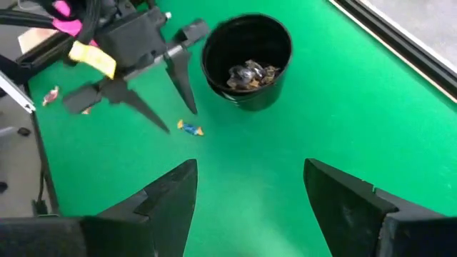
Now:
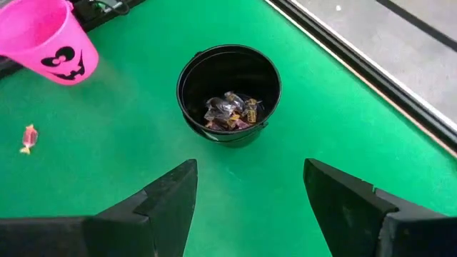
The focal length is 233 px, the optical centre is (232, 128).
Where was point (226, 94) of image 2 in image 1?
[247, 62]
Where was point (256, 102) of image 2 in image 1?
[275, 69]
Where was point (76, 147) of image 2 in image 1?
[121, 107]
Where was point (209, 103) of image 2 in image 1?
[232, 71]
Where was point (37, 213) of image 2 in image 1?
[93, 157]
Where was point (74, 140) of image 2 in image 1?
[120, 101]
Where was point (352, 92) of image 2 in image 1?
[373, 62]
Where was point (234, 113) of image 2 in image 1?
[254, 79]
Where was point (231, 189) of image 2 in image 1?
[247, 147]
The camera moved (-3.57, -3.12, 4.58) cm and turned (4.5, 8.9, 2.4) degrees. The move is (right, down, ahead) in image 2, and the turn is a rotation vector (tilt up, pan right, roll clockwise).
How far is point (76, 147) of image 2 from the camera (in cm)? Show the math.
In image 1: (121, 107)
Lens distortion: small
Without the rotation = (121, 107) rotated by (-4.5, -8.9, -2.4) degrees = (73, 130)
Disparity in y = 130 − 147 = -17 px
Pixels from centre = 130 − 128 = 2 px
Depth = (focal length × move down − pixels from centre × move ahead) / disparity = (233 × (-3.12) − 2 × 4.58) / (-17) = (-726.96 − 9.16) / (-17) = -736.12 / (-17) = 43.3 cm
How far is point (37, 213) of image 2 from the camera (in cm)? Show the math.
In image 1: (93, 157)
Lens distortion: small
Without the rotation = (93, 157) rotated by (-4.5, -8.9, -2.4) degrees = (38, 188)
Disparity in y = 188 − 213 = -25 px
Pixels from centre = 188 − 128 = 60 px
Depth = (focal length × move down − pixels from centre × move ahead) / disparity = (233 × (-3.12) − 60 × 4.58) / (-25) = (-726.96 − 274.8) / (-25) = -1001.76 / (-25) = 40.1 cm
